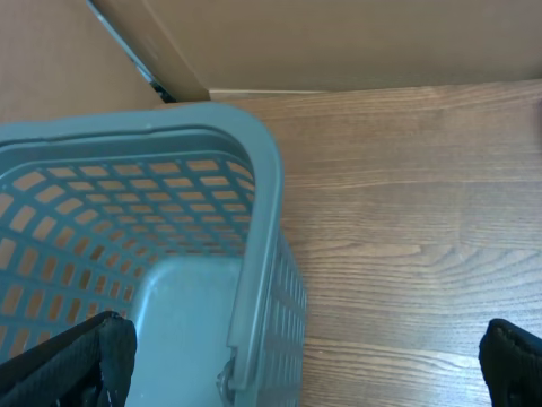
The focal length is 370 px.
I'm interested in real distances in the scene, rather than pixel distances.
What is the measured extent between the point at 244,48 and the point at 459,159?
375 mm

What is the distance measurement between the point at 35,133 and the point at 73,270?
170mm

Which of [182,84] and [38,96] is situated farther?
[182,84]

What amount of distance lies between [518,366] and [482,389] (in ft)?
1.20

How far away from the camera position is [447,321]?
1.304 feet

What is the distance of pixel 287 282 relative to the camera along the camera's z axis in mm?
307

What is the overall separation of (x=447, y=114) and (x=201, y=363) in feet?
1.53

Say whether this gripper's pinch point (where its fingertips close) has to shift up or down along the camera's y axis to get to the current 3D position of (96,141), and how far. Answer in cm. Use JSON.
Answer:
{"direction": "up", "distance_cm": 8.0}

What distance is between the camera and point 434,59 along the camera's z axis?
0.52 metres

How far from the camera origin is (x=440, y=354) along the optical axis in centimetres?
38.7

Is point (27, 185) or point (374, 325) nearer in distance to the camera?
point (27, 185)

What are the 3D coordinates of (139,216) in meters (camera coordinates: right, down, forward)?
(-0.138, 0.014, 0.403)

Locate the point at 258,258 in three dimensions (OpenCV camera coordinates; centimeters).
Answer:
(-0.6, 2.9, 19.5)

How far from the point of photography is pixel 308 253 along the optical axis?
48.6 centimetres

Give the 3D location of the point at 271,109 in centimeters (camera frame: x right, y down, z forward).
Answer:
(0.2, -15.7, 61.5)

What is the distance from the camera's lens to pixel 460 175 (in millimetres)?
464

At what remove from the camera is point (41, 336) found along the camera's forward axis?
38.0cm

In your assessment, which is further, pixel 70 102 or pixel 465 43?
pixel 70 102

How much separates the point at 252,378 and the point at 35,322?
0.30 m

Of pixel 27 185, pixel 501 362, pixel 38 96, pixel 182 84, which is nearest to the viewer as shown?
pixel 501 362

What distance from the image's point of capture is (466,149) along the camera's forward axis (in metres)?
0.48

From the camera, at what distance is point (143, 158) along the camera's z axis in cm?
29.7

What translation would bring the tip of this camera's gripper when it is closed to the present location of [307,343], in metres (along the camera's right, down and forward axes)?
(0.037, 0.134, 0.344)

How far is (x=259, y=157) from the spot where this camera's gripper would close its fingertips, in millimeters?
143

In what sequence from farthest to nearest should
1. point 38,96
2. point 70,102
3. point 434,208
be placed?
1. point 70,102
2. point 38,96
3. point 434,208

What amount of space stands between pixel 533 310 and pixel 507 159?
0.629ft

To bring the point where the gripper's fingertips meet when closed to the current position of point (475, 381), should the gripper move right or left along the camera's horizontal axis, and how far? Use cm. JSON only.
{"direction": "right", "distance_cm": 20.8}
